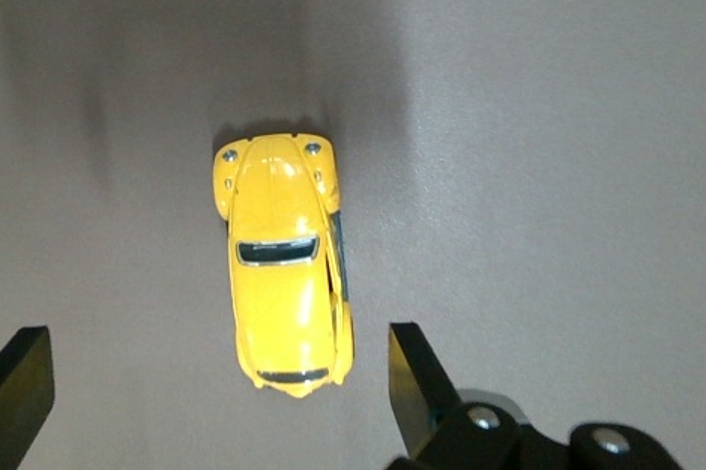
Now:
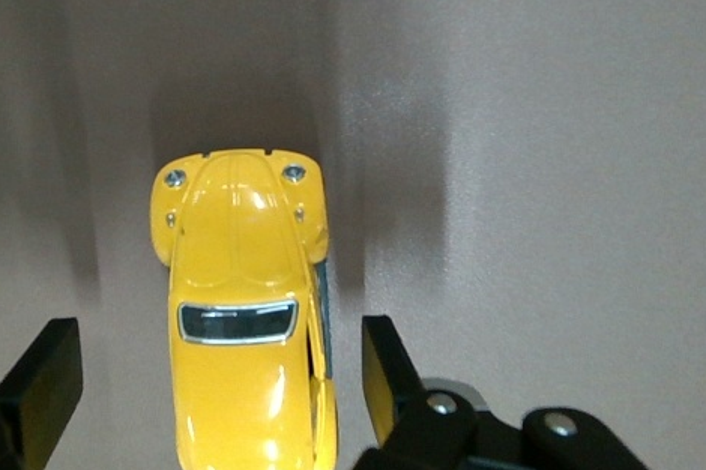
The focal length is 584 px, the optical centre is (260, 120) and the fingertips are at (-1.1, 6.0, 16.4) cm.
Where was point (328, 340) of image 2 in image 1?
[343, 271]
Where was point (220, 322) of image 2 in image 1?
[266, 252]
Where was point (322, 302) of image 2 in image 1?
[338, 244]
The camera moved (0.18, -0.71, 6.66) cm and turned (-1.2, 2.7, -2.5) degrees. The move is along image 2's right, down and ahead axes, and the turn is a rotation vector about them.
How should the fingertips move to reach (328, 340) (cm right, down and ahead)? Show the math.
Match in image 1: (343, 271)
Lens distortion: small
With the camera's turn undone = (343, 271) rotated by (1.2, -2.7, 2.5) degrees = (308, 260)
Shift in y = 260 - 340 = -80 px
Pixels from centre = 260 - 120 = 140 px
Depth = (focal length * move down - pixels from centre * move ahead) / shift = (584 * (-0.71) - 140 * 6.66) / (-80) = (-414.64 - 932.4) / (-80) = -1347.04 / (-80) = 16.8 cm
Right of the camera = (x - centre x) * depth / focal length = (328 - 260) * 16.8 / 584 = 2.0 cm
Down from the camera = (y - centre y) * depth / focal length = (340 - 120) * 16.8 / 584 = 6.3 cm
From the fingertips = (right, down, depth) - fingertips = (2.0, 6.3, 16.8) - (-1.1, 6.0, 16.4) = (3.1, 0.3, 0.4) cm
Would closing now pinch that exact spot? maybe
